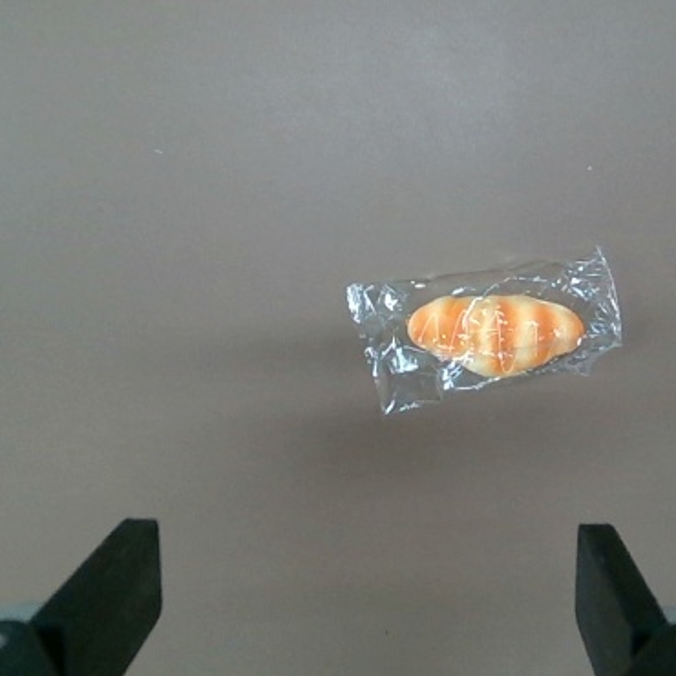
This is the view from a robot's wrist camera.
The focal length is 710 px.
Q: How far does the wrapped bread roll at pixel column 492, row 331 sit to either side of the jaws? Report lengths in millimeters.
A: 70 mm to the right
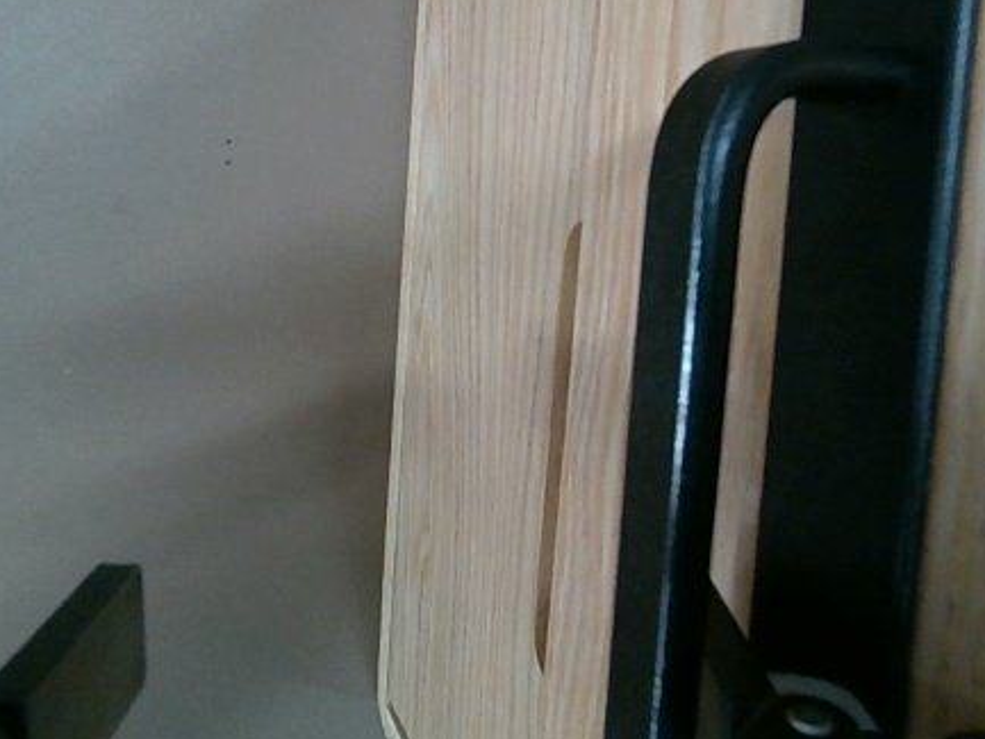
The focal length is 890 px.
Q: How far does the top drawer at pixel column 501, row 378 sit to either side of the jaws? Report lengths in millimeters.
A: 25 mm to the right
